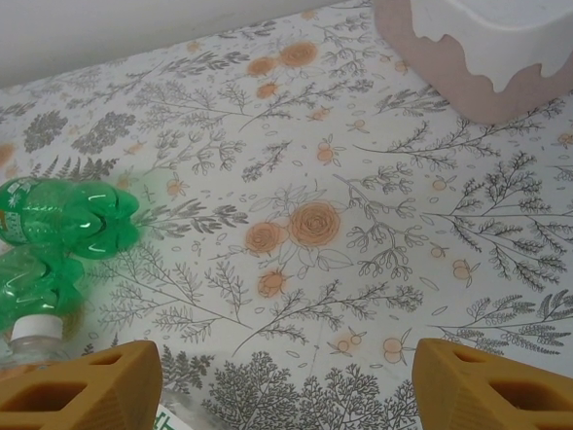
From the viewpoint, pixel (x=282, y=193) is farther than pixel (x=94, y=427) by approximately twenty-five centimetres.
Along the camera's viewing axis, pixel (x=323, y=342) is twenty-five centimetres out.
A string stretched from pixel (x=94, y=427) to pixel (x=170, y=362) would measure twenty-two centimetres.
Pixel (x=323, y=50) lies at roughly thirty-nine centimetres from the camera.
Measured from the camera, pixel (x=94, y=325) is twenty-nine centimetres away.
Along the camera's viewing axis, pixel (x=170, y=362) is twenty-six centimetres out.
